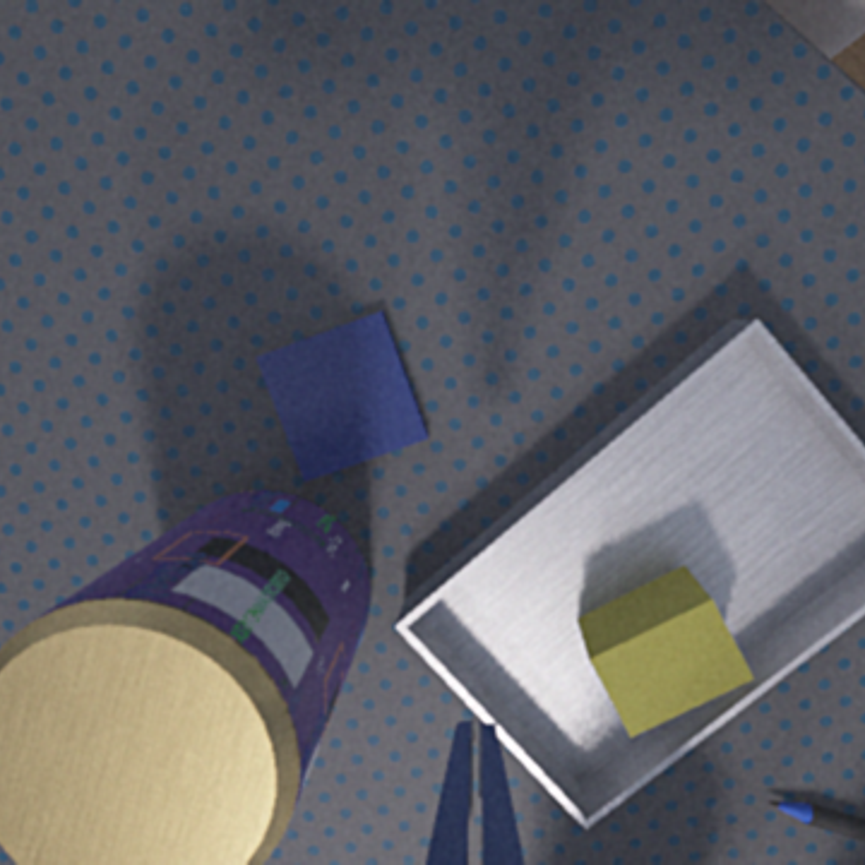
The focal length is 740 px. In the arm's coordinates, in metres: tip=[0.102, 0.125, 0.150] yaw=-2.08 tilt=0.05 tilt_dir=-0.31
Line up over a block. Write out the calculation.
Block: at (661, 649)
Where the gripper would land: (479, 595)
Gap right in the picture: about 0.056 m
Gap up in the picture: about -0.004 m
Picture right, in the arm's axes = (cos(yaw), sin(yaw)) = (cos(-2.08), sin(-2.08)) = (-0.487, -0.873)
Picture up, in the arm's axes = (-sin(yaw), cos(yaw)) = (0.873, -0.487)
Move = gap right * picture right + gap up * picture up = 0.056 * (-0.487, -0.873) + (-0.004) * (0.873, -0.487) = (-0.031, -0.047) m
New position = tip + move = (0.102, 0.125) + (-0.031, -0.047) = (0.071, 0.078) m
Distance to move = sqrt((-0.031)^2 + (-0.047)^2) = 0.056 m
Lined up before moving (within 0.02 m)? 0.056 >= 0.02, so no
